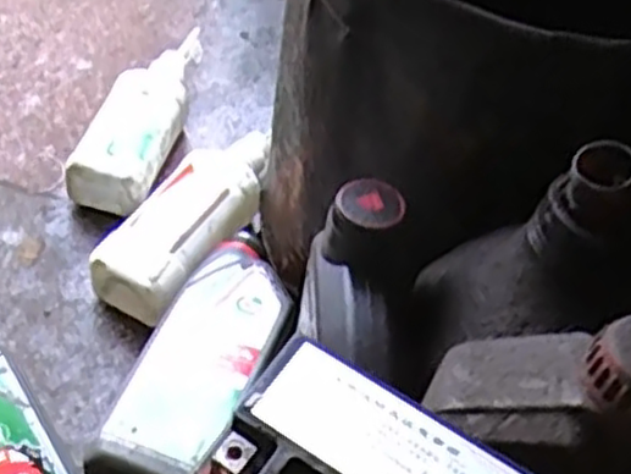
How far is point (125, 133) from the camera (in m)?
0.81
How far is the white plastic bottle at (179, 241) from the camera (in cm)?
74.1
